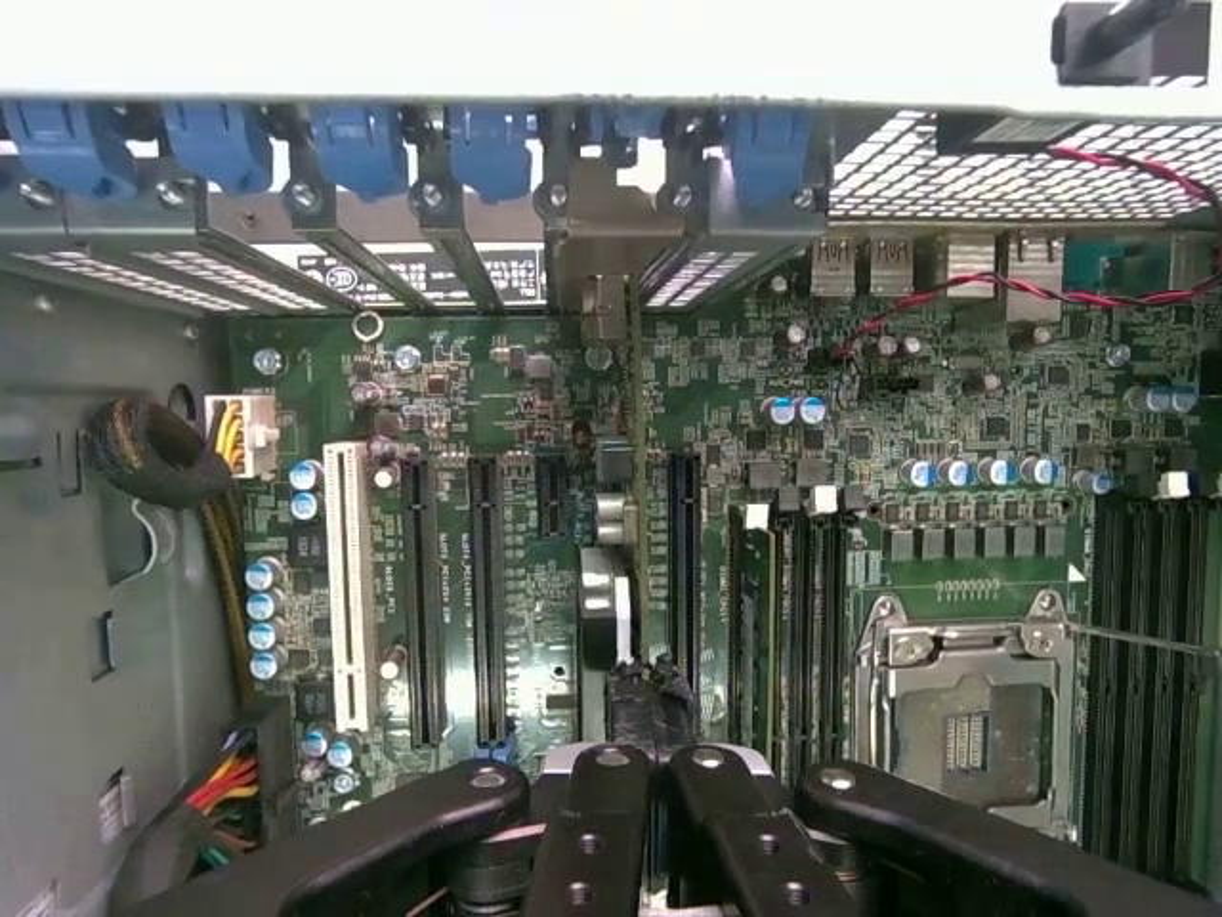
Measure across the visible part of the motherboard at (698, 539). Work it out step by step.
Real span: about 31.5 cm
Edge pixels: (245, 511), (1207, 571)
Apparent span = sqrt((1207 - 245)^2 + (571 - 511)^2) = 964 px
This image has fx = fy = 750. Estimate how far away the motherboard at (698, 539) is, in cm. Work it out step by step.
Distance from the camera = focal length * real span / apparent span = 750 * 31.5 / 964 = 24.5 cm
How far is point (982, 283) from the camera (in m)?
0.209
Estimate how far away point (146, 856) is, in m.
0.173
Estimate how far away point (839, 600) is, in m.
0.241
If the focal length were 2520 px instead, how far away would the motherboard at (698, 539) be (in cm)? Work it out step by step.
Distance from the camera = focal length * real span / apparent span = 2520 * 31.5 / 964 = 82.3 cm
